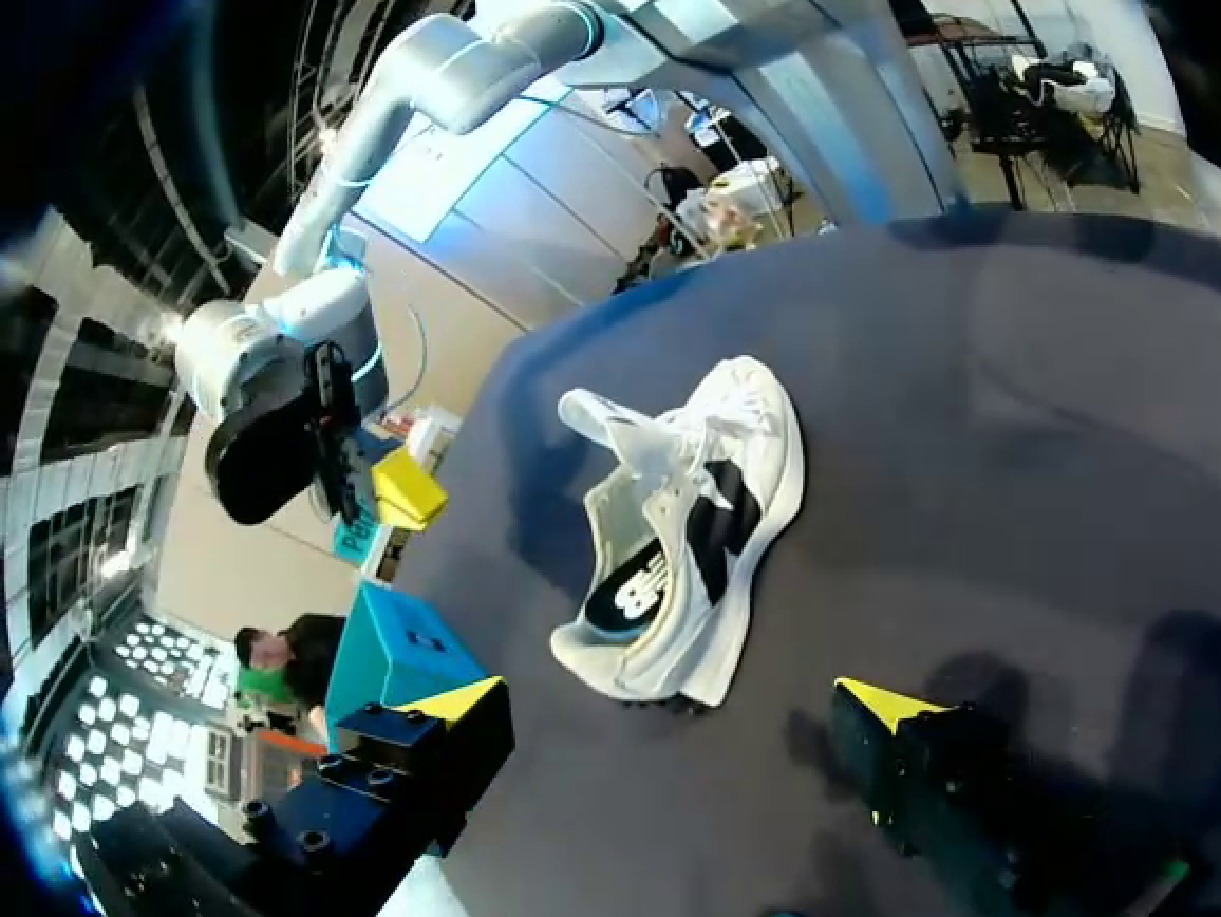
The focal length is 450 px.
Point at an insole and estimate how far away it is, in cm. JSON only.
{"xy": [626, 601], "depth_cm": 29.0}
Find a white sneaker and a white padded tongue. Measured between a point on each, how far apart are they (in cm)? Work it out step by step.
White sneaker: pixel (702, 495), depth ≈ 28.6 cm
White padded tongue: pixel (641, 442), depth ≈ 25.1 cm
Difference in the image plane ≈ 4.7 cm
Depth difference = 28.6 - 25.1 = 3.5 cm
Distance = √(difference in the image plane² + depth difference²) = √(4.7² + 3.5²) = 5.9 cm
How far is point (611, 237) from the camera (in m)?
2.361
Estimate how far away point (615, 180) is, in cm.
222.6
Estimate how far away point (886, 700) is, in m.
0.081
